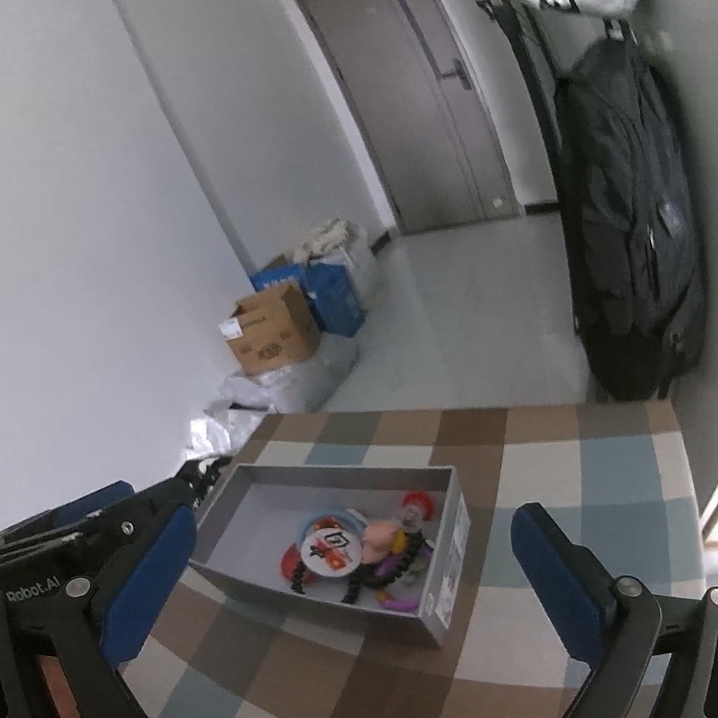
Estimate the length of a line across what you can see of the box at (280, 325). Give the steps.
Actual size ≈ 28.5 cm
Edges: (231, 347), (310, 313)
Size in pixels = √((310 − 231)² + (347 − 313)²) = 86 px
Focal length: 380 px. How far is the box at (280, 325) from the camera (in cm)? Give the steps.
Depth = focal length × actual size / size in pixels = 380 × 28.5 / 86 = 125.9 cm
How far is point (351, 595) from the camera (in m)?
0.23
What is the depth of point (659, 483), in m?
0.19
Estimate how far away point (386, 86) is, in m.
1.75
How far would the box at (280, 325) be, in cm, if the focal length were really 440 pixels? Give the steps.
Depth = focal length × actual size / size in pixels = 440 × 28.5 / 86 = 145.8 cm
